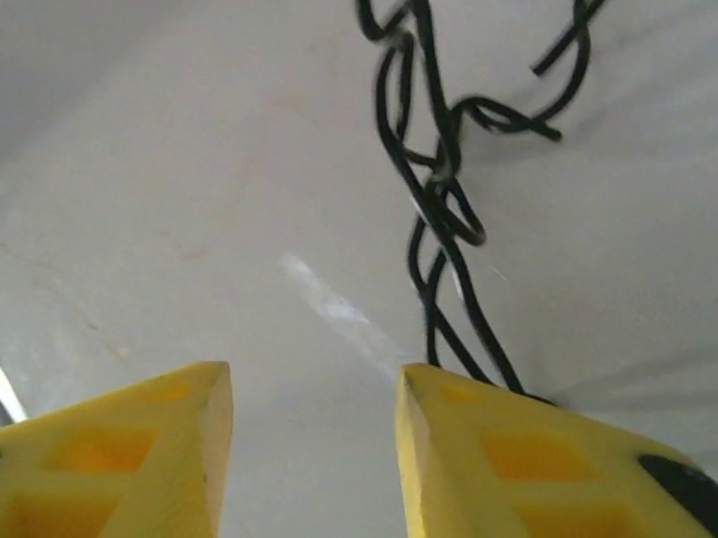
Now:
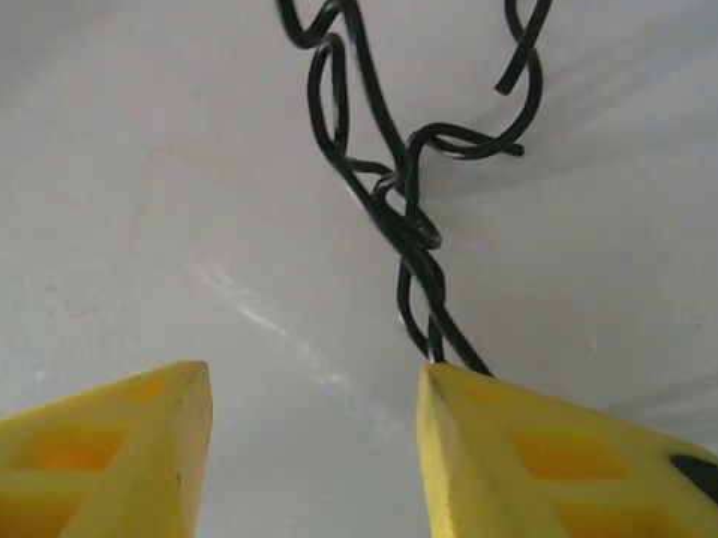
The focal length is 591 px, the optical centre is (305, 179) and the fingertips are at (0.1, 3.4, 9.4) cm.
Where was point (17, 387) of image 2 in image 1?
[129, 325]
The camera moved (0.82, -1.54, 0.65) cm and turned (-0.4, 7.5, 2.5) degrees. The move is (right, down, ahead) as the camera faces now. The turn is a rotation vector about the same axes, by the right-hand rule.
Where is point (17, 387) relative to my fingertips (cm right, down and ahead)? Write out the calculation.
In image 1: (129, 325)
Lens distortion: small
With the camera's turn undone = (129, 325) rotated by (0.4, -7.5, -2.5) degrees = (48, 337)
Disparity in y = 337 - 387 = -50 px
Pixels from centre = 337 - 179 = 158 px
Depth = (focal length · move down - pixels from centre · move ahead) / disparity = (591 · (-1.54) - 158 · 0.65) / (-50) = (-910.14 - 102.7) / (-50) = -1012.84 / (-50) = 20.3 cm
Right of the camera ≈ -10.0 cm
Down from the camera ≈ 7.2 cm
Offset = (right, down, depth) - fingertips = (-10.0, 7.2, 20.3) - (0.1, 3.4, 9.4) = (-10.1, 3.8, 10.9) cm
Between the fingers? no
